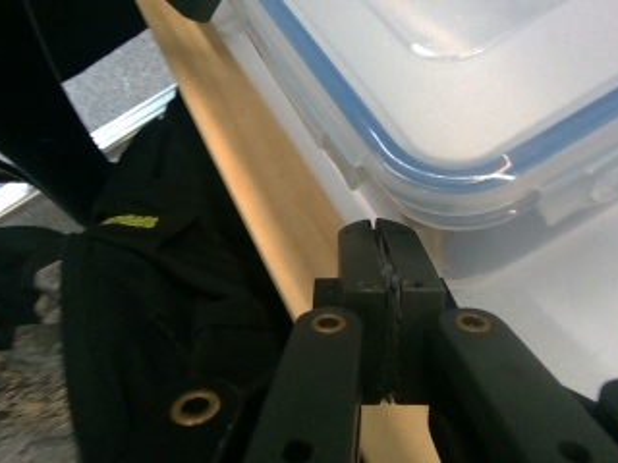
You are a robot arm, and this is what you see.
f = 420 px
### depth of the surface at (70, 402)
20.1 cm

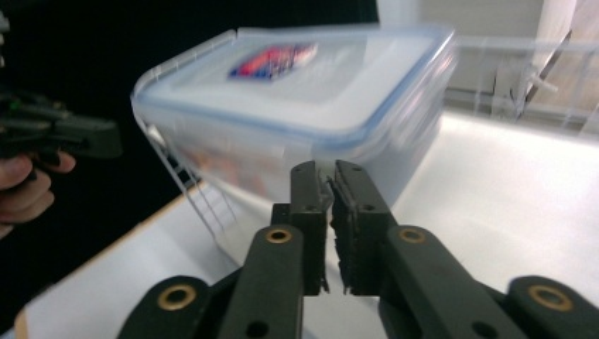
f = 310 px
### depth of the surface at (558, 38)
155.8 cm

